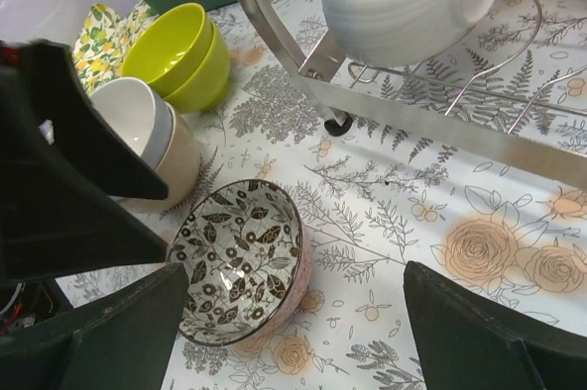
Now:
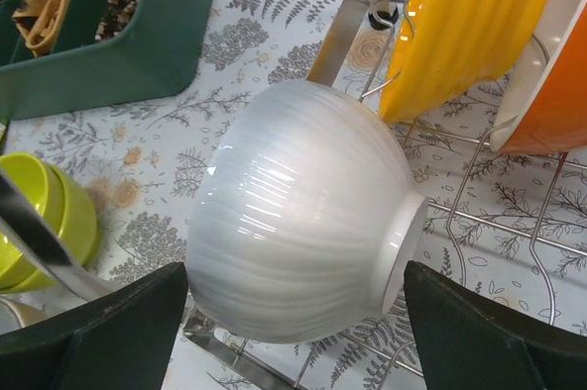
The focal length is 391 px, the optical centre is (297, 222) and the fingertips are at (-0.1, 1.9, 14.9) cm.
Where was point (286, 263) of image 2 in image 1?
out of view
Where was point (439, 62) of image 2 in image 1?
out of view
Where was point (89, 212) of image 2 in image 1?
[226, 61]
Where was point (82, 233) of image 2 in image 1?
[218, 73]
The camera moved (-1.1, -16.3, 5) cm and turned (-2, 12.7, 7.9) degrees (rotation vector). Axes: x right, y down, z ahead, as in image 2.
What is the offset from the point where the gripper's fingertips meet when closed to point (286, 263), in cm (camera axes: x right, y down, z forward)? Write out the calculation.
Same point in image 1: out of view, so can't triangulate
Depth by eye ≈ 12.8 cm
Right of the camera = (x - centre x) · depth / focal length = (286 - 297) · 12.8 / 391 = -0.4 cm
Down from the camera = (y - centre y) · depth / focal length = (263 - 222) · 12.8 / 391 = 1.3 cm
Offset = (right, down, depth) - fingertips = (-0.4, 1.3, 12.8) - (-0.1, 1.9, 14.9) = (-0.3, -0.6, -2.1) cm
Between the fingers? no
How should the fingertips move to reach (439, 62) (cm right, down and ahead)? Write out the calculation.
Same point in image 1: out of view, so can't triangulate
Depth by eye ≈ 15.3 cm
Right of the camera = (x - centre x) · depth / focal length = (439 - 297) · 15.3 / 391 = 5.6 cm
Down from the camera = (y - centre y) · depth / focal length = (62 - 222) · 15.3 / 391 = -6.3 cm
Offset = (right, down, depth) - fingertips = (5.6, -6.3, 15.3) - (-0.1, 1.9, 14.9) = (5.7, -8.2, 0.4) cm
Between the fingers? no
